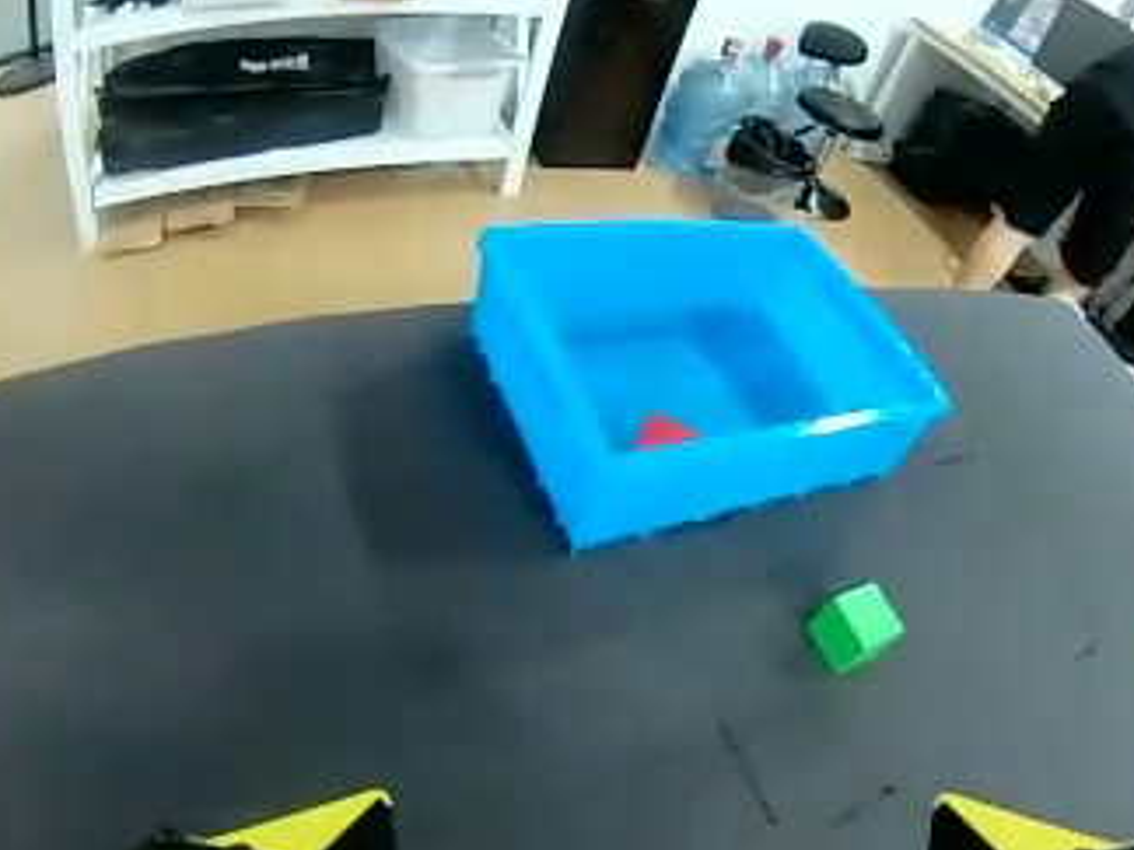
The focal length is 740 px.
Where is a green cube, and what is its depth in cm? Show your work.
Pixel: (855, 624)
Edge pixels: (816, 650), (891, 605)
Size in the image = √((891 - 816)² + (650 - 605)²) = 87 px
True size ≈ 4.2 cm
Depth = focal length · true size / size in the image = 740 · 4.2 / 87 = 35.7 cm
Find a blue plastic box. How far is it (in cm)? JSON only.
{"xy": [733, 330], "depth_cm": 47.4}
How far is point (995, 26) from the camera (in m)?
2.09
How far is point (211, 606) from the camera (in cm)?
27.0
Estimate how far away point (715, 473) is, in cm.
33.4
